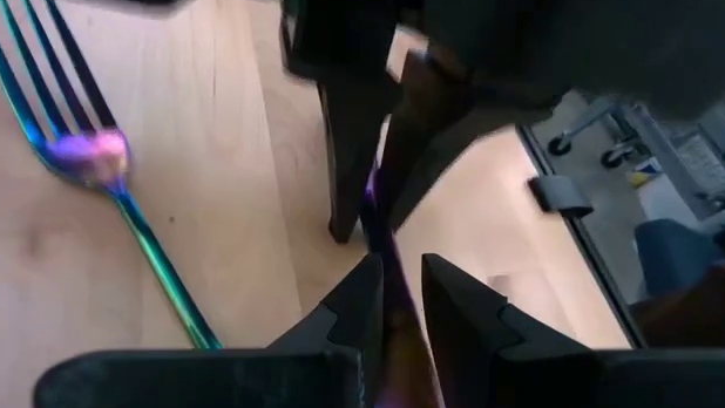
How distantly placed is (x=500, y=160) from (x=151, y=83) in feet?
0.619

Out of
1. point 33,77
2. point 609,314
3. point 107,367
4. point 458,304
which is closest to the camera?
point 107,367

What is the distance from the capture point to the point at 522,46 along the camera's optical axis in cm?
6.3

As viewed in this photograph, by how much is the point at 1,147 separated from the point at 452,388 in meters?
0.135

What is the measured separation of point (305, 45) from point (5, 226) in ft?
0.299

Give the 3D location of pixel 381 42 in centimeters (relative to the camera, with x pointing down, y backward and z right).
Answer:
(-4.2, -10.0, 0.5)

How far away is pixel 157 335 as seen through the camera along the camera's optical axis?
0.103 metres

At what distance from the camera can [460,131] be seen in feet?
0.369

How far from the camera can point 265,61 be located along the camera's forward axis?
7.00 inches

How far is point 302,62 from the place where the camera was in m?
0.097

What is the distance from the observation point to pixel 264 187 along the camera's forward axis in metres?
0.143

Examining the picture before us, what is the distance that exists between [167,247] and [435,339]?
0.083 metres

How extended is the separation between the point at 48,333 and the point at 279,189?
7.9cm

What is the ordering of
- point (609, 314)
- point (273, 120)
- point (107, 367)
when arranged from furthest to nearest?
point (609, 314), point (273, 120), point (107, 367)

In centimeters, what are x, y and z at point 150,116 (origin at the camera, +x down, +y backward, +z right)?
(-3.1, -13.5, -7.5)

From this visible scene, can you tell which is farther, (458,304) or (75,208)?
(75,208)

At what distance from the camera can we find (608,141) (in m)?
1.985

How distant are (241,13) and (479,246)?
163 millimetres

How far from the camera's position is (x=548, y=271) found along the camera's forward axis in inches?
7.88

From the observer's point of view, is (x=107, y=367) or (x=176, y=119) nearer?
(x=107, y=367)

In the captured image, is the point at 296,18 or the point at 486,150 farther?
the point at 486,150

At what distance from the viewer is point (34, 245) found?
10.0 centimetres

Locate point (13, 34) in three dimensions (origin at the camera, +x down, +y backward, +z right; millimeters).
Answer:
(-56, -127, -116)
